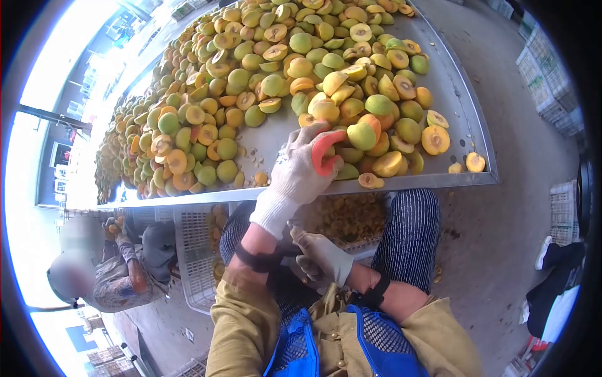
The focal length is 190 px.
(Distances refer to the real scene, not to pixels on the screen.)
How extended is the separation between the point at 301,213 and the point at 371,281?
45.9 centimetres

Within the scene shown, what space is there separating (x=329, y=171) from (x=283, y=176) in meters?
0.075

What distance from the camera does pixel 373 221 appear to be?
67.3 centimetres

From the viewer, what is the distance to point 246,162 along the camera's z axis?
488mm

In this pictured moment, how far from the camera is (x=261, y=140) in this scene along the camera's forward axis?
1.588 ft

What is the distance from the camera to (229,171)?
48.6 cm

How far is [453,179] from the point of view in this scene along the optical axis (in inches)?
11.31

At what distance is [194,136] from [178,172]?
0.108 m

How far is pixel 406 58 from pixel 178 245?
3.492 feet

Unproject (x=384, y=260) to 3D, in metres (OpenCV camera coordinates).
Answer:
(0.167, 0.127, 0.336)

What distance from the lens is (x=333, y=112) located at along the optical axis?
350 mm

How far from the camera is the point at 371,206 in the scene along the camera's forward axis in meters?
0.671

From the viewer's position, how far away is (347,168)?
0.361m

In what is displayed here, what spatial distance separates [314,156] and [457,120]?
0.393m

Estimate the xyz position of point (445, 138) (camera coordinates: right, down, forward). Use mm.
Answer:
(306, -118, 303)

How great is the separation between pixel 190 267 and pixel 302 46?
0.983 m

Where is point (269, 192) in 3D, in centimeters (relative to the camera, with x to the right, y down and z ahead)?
(-4.7, -0.5, 30.6)

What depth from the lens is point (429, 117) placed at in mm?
325
